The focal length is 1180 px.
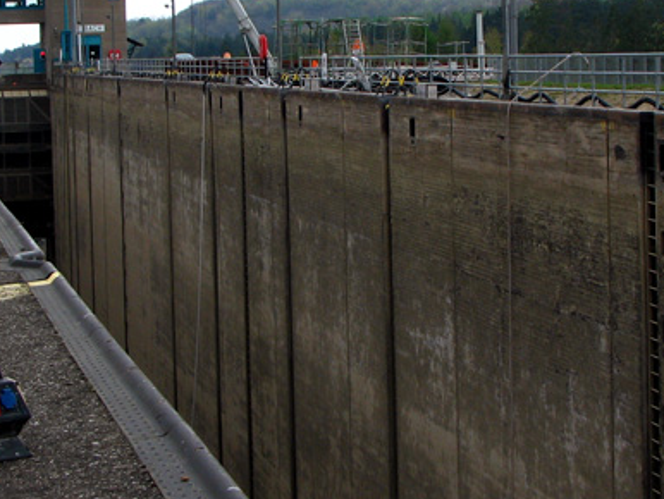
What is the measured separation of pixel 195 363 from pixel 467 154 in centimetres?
1198

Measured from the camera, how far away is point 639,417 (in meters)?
8.64

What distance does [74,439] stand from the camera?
7168 millimetres

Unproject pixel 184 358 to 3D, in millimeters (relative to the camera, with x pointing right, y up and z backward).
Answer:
(-2802, -2072, -23116)

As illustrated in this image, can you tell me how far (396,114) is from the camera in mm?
12933

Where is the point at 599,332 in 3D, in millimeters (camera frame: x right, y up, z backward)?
(2074, -646, -9138)

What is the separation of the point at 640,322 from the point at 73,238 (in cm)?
3382

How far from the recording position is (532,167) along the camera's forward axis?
10.1 metres

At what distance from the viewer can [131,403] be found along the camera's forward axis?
779 cm

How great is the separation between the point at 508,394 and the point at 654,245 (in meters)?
2.49

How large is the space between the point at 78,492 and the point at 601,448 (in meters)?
4.39

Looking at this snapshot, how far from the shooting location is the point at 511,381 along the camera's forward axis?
34.2ft

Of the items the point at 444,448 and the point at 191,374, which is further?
the point at 191,374

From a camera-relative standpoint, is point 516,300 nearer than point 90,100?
Yes

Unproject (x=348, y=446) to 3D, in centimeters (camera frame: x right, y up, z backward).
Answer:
(21, -235, -1443)

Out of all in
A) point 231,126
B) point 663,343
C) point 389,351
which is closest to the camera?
point 663,343

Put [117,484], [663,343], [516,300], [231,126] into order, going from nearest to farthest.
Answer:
[117,484] < [663,343] < [516,300] < [231,126]

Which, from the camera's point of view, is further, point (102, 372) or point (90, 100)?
point (90, 100)

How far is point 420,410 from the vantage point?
12.3 m

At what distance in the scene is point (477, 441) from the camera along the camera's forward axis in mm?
11114

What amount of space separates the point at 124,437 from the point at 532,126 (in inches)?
182

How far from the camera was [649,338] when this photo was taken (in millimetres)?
8528

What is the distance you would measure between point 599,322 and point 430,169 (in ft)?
11.4
